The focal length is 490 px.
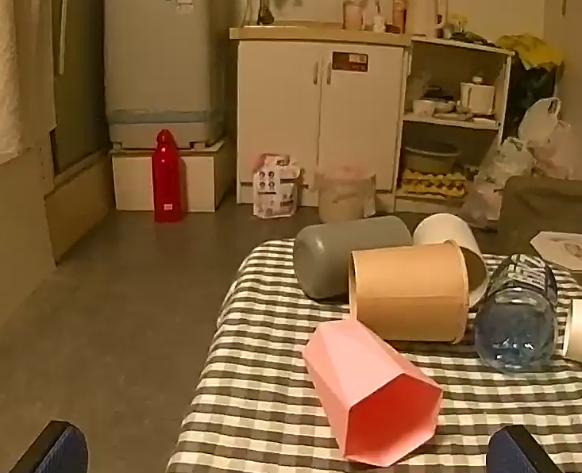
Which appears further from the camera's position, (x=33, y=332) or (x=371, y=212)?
(x=371, y=212)

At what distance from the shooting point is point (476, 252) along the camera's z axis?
0.427m

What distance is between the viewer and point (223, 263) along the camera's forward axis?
1691mm

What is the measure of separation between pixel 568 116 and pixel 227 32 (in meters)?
1.604

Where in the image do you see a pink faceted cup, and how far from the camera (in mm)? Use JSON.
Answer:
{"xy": [372, 401], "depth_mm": 254}

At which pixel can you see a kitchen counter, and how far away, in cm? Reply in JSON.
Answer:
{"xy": [319, 36], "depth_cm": 193.6}

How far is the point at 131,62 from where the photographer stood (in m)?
1.901

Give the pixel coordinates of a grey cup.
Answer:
(342, 250)

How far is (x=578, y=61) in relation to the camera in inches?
73.14

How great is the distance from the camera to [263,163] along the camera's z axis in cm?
205.3

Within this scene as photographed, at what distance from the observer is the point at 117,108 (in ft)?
6.517

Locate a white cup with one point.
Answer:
(449,232)

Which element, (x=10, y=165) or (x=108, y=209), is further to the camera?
(x=108, y=209)

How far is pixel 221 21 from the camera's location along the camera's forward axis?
202.7 centimetres

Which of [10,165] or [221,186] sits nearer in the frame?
[10,165]

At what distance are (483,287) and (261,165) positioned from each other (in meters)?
1.674

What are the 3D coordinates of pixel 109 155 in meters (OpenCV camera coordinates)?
(-0.810, -0.374, 2.071)

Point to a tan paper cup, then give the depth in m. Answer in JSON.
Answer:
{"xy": [411, 292], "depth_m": 0.362}

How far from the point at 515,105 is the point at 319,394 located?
7.120 feet

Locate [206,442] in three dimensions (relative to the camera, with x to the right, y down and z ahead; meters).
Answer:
(-0.054, 0.129, 0.286)

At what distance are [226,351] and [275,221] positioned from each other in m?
1.691

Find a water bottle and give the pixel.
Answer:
(518, 313)

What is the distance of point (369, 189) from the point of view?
1907 mm
